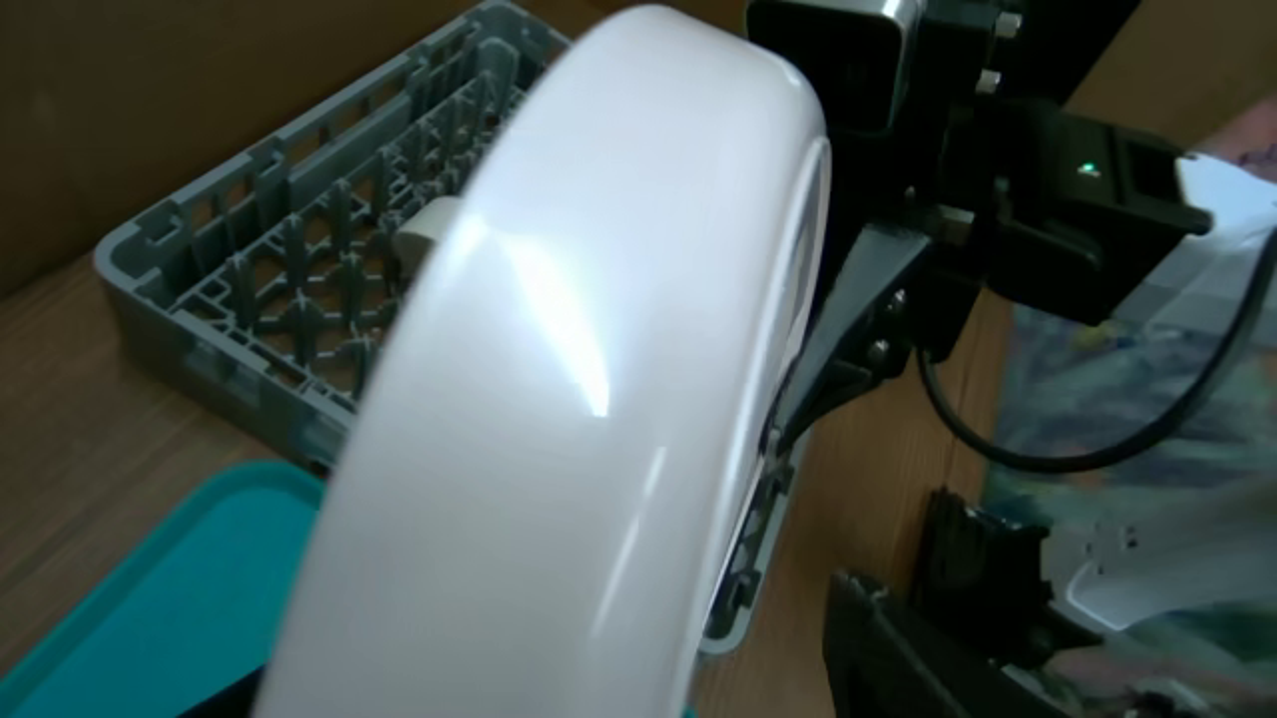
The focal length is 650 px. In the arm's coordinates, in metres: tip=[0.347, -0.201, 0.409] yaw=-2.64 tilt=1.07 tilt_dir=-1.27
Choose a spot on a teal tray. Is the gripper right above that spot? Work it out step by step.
Teal tray: pixel (166, 635)
Spot straight below the gripper: below the image
Gap right in the image ~ -0.157 m
Gap up in the image ~ 0.050 m
Image right, in the arm's axes = (cos(yaw), sin(yaw)) = (cos(-2.64), sin(-2.64)) = (-0.877, -0.481)
Image up, in the arm's axes = (-sin(yaw), cos(yaw)) = (0.481, -0.877)
Move = gap right * image right + gap up * image up = -0.157 * (-0.877, -0.481) + 0.050 * (0.481, -0.877) = (0.162, 0.032) m
Goal = tip + move = (0.347, -0.201) + (0.162, 0.032) = (0.509, -0.169) m
Distance to move = sqrt(0.162**2 + 0.032**2) = 0.165 m
Lined up (within 0.02 m)? 0.165 >= 0.02, so no
